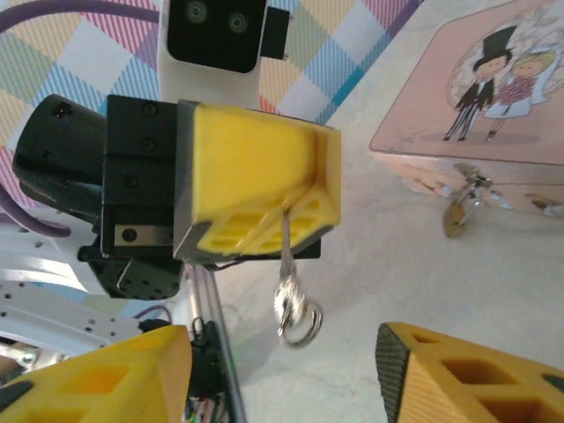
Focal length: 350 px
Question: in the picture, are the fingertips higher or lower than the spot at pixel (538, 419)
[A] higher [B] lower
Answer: A

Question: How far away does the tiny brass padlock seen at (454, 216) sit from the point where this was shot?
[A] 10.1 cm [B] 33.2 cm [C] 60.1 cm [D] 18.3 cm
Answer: B

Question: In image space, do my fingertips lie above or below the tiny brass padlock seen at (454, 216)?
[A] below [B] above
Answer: A

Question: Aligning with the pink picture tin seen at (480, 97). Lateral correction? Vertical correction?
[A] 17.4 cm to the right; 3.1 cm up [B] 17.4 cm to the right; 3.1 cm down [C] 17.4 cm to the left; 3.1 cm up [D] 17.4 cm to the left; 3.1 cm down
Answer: A

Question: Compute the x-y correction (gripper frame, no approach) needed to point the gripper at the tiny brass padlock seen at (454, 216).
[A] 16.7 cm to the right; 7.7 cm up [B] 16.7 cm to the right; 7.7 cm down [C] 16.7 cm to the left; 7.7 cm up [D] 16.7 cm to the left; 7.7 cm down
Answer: B

